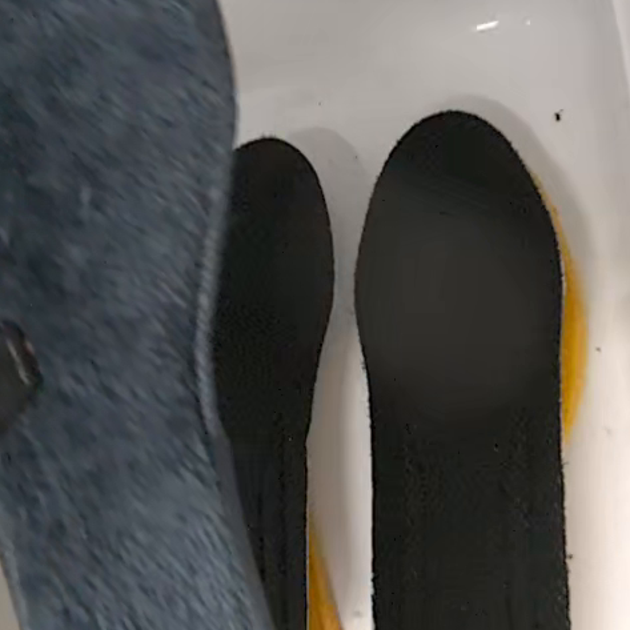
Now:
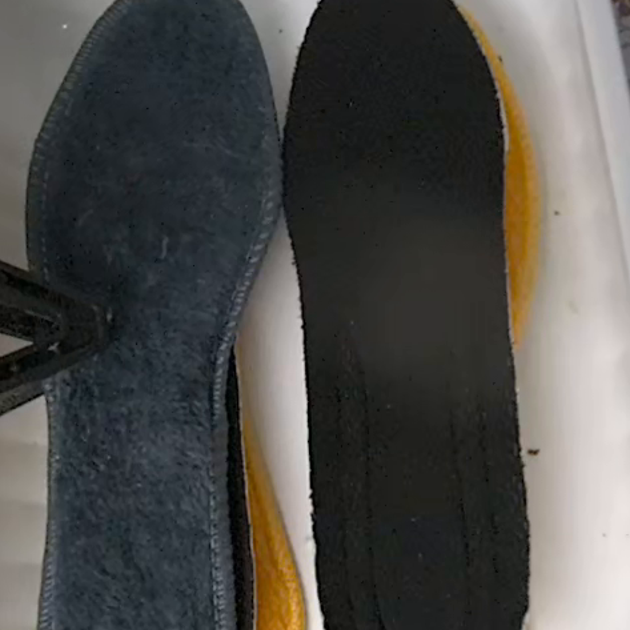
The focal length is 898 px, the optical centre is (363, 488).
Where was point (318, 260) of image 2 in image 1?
[387, 369]
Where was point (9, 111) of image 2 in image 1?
hidden
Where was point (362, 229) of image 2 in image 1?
[429, 346]
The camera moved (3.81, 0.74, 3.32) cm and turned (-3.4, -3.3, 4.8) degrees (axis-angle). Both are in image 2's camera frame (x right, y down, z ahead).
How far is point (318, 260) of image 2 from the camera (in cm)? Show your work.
In image 1: (387, 369)
Lens distortion: small, but non-square pixels can throw off triangulation
Depth ~ 29.1 cm
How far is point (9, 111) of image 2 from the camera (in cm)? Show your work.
In image 1: hidden, so can't triangulate
Depth ~ 35.1 cm
